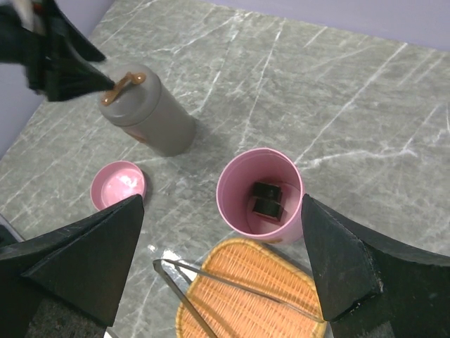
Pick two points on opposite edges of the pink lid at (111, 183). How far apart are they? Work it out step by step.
True size ≈ 10.8 cm
Endpoints: (91, 190), (143, 175)
Size in the image = √((143 - 91)² + (190 - 175)²) = 54 px
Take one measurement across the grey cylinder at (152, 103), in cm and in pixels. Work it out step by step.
True size ≈ 10.0 cm
Endpoints: (132, 136), (164, 86)
Size in the image = √((164 - 132)² + (136 - 86)²) = 59 px
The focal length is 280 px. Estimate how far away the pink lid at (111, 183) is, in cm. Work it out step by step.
Depth = focal length · true size / size in the image = 280 · 10.8 / 54 = 56.0 cm
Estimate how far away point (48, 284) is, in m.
0.073
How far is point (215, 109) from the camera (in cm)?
57.1
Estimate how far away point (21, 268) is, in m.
0.064
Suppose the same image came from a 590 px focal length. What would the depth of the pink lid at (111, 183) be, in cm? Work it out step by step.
Depth = focal length · true size / size in the image = 590 · 10.8 / 54 = 118.0 cm
